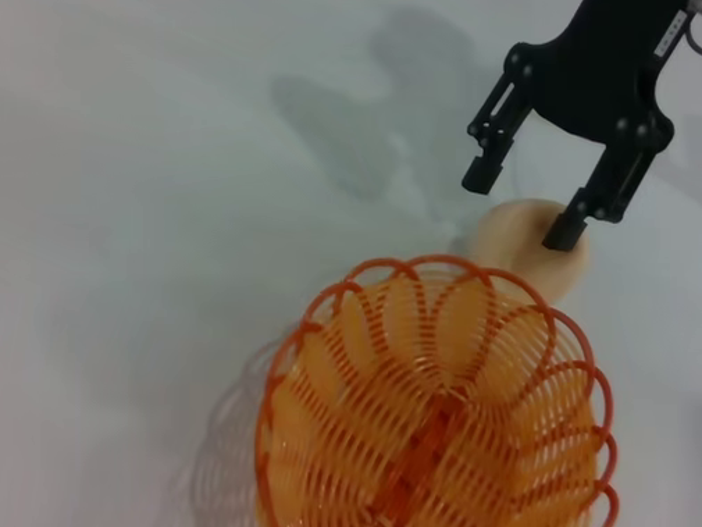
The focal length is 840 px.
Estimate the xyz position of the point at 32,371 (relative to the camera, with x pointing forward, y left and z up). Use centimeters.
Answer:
(33.1, 12.5, -4.3)

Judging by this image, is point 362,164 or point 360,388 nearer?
point 360,388

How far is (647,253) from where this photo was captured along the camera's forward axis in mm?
517

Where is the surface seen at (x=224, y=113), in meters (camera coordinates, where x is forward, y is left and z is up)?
(0.478, 0.071, 0.085)

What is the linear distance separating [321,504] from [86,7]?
338mm

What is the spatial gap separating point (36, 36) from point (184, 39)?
0.085m

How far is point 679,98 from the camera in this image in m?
0.670

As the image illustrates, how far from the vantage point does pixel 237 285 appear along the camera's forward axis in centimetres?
39.5

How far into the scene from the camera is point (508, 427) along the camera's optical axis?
0.360 meters

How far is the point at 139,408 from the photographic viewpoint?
33.6cm

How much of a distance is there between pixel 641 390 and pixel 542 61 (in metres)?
0.173

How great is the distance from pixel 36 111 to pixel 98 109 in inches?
1.22

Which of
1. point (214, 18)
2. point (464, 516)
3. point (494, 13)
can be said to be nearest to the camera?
point (464, 516)

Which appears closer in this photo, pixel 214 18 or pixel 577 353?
pixel 577 353

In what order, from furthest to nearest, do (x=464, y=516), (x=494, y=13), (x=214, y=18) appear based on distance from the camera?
(x=494, y=13) > (x=214, y=18) > (x=464, y=516)

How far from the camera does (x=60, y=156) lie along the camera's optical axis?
1.360ft

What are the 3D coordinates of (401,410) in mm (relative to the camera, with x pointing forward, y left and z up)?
(357, -21, -62)

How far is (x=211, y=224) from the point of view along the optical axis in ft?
1.365

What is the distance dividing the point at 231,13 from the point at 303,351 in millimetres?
299

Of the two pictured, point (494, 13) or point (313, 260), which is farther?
point (494, 13)

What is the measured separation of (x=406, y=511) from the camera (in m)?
0.326

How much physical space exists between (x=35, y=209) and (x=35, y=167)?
2.8 centimetres

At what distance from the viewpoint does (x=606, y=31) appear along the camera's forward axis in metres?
0.369
